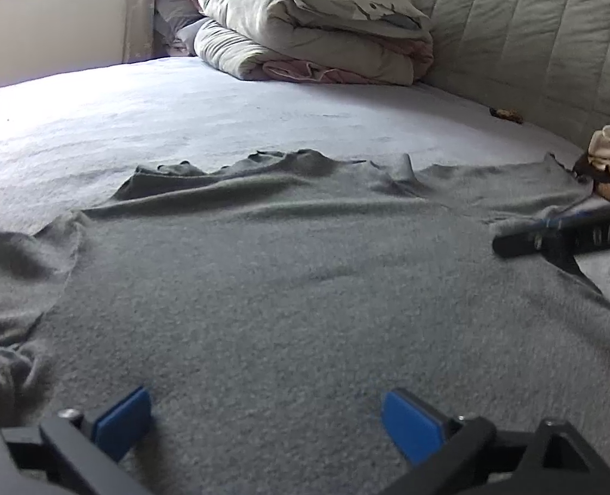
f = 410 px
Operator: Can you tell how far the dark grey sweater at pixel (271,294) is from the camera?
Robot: about 21.0cm
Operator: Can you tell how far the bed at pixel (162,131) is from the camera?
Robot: about 48.3cm
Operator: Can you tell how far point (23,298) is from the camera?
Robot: about 18.0cm
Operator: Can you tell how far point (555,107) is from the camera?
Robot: about 78.9cm
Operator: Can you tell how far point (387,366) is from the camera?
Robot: about 17.4cm
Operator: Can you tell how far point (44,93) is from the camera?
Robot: about 81.1cm
